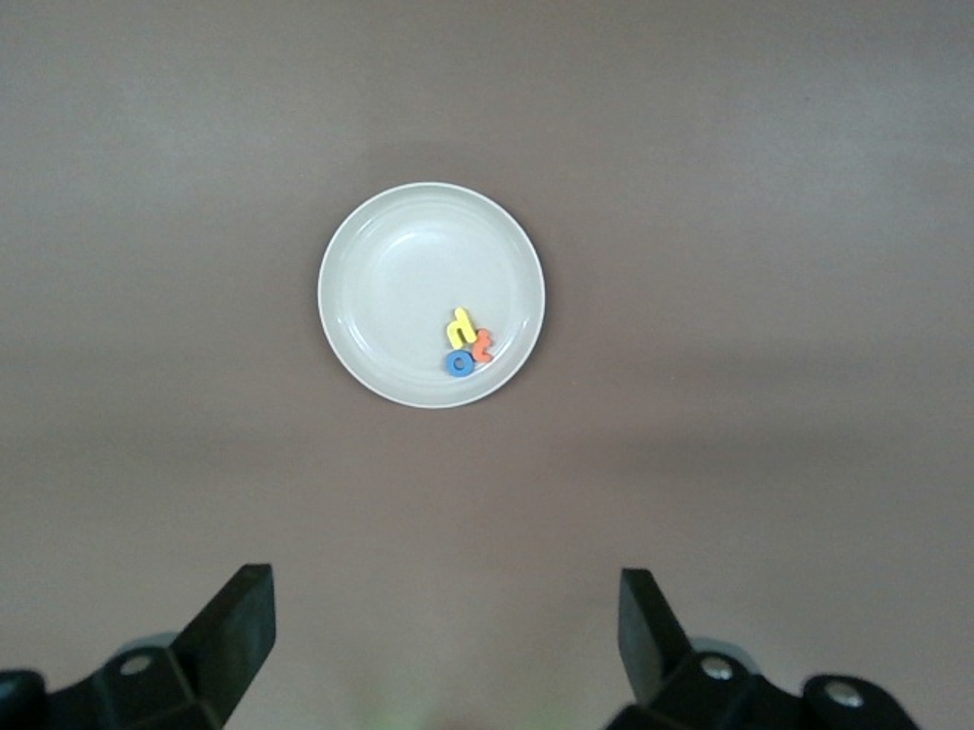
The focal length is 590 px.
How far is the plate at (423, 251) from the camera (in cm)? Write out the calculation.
Physical span: about 19.7 cm
Edge pixels: (318, 295), (544, 295)
Span in pixels = 544 - 318 = 226 px
Distance from the camera = focal length * physical span / span in pixels = 590 * 19.7 / 226 = 51.4 cm
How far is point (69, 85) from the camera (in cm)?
49.7
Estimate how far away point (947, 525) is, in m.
0.585
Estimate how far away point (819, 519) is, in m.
0.585
